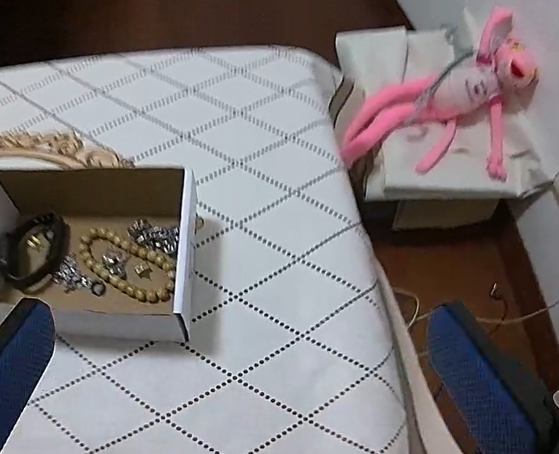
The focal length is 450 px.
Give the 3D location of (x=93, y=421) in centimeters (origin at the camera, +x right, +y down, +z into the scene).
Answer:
(-13.8, 15.4, 30.2)

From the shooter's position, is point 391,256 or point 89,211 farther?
point 391,256

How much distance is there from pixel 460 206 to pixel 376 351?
1.810 ft

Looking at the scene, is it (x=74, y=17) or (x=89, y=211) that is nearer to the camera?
(x=89, y=211)

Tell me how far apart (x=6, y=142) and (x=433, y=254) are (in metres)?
0.791

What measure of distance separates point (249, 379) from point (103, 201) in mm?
193

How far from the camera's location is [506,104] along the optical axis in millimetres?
767

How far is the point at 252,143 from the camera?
445 mm

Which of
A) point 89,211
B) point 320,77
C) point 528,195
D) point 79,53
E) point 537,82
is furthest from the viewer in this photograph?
point 79,53

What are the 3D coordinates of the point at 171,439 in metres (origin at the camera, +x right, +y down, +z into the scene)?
(-0.077, 0.161, 0.304)

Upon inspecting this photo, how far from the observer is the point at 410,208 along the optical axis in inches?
31.44

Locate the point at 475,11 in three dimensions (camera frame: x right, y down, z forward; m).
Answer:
(0.451, -0.463, 0.854)

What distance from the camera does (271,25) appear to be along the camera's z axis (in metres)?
1.234

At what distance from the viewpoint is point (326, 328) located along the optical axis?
357mm

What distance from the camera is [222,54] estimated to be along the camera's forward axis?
1.673ft

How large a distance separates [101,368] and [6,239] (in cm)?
13.4

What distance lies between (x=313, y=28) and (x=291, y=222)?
103.3 centimetres

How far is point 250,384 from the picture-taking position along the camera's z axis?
0.331m

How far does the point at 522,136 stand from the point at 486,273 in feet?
0.968

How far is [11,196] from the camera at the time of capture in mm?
353

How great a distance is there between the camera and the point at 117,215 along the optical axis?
38.6 centimetres

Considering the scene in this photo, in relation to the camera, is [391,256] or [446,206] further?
[391,256]

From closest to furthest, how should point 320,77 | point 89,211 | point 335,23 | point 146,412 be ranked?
point 146,412 → point 89,211 → point 320,77 → point 335,23
